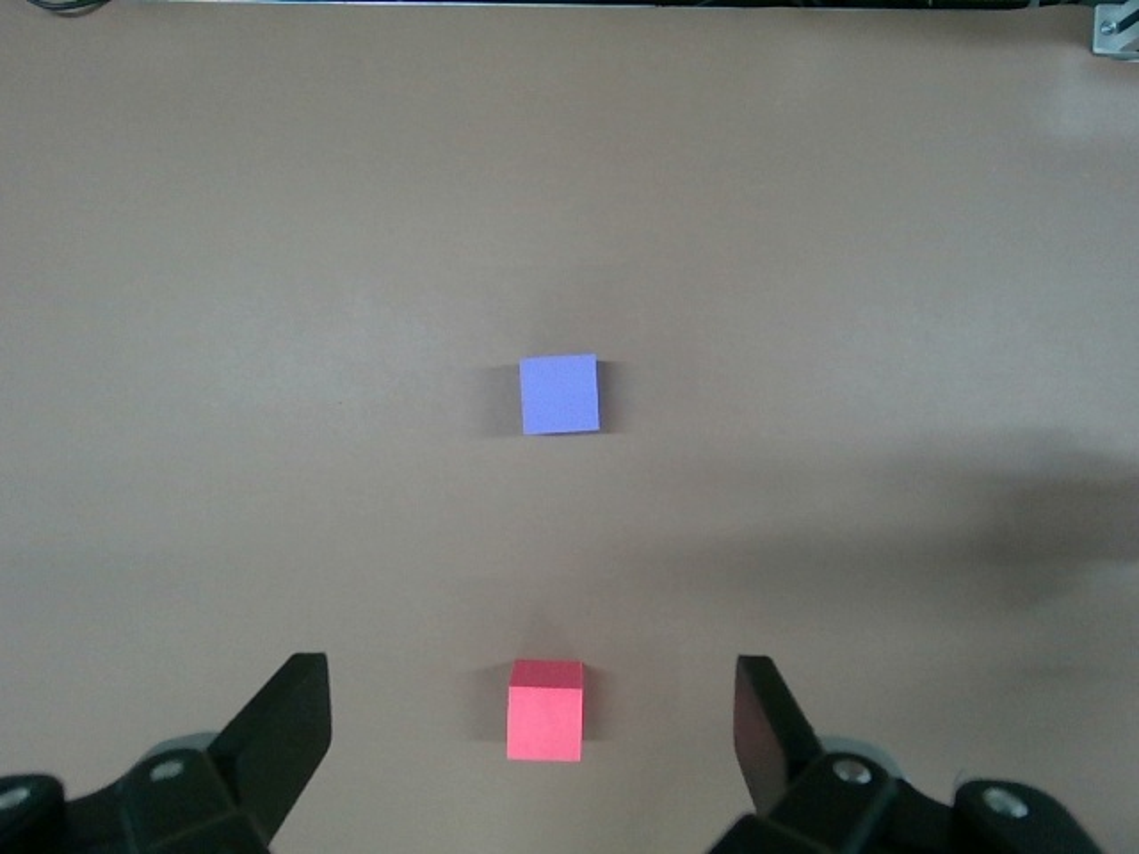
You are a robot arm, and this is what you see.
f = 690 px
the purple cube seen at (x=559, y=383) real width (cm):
5.9
